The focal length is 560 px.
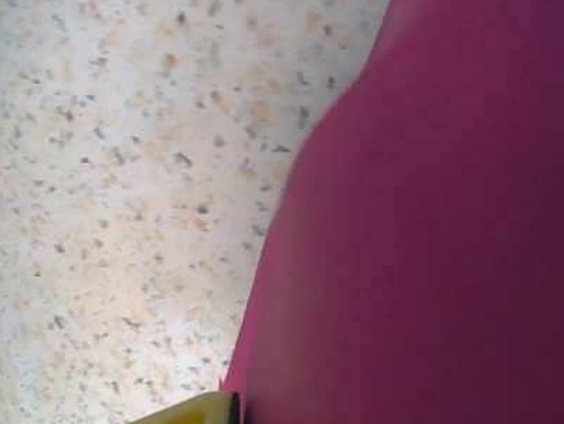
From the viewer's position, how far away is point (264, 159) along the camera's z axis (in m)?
0.10

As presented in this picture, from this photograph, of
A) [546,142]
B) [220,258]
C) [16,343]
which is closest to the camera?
[546,142]

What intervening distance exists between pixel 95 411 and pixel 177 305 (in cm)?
6.5

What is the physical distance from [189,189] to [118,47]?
0.03 metres

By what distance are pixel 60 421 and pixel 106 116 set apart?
11.6cm

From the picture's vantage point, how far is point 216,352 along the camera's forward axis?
0.396ft

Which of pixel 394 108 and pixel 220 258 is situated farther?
pixel 220 258

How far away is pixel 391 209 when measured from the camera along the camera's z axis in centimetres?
6.5

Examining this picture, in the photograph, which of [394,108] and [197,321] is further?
[197,321]

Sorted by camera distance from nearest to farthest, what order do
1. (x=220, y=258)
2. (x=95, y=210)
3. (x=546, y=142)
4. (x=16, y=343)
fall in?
(x=546, y=142) < (x=220, y=258) < (x=95, y=210) < (x=16, y=343)

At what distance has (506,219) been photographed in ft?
0.19

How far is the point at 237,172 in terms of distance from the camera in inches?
4.08

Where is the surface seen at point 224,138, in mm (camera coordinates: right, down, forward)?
(-11, -14, 104)

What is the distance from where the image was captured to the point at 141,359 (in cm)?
14.1

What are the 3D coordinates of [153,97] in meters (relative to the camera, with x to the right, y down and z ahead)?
(-0.026, -0.024, 0.113)

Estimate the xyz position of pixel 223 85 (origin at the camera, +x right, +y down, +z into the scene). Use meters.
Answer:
(-0.011, -0.023, 0.101)

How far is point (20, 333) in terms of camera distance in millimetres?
186

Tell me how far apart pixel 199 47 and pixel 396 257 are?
5.9cm

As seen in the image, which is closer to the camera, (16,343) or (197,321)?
(197,321)

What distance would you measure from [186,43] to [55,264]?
0.283 feet

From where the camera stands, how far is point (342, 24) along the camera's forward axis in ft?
0.27

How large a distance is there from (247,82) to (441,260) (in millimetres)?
51

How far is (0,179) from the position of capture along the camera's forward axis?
0.17 meters
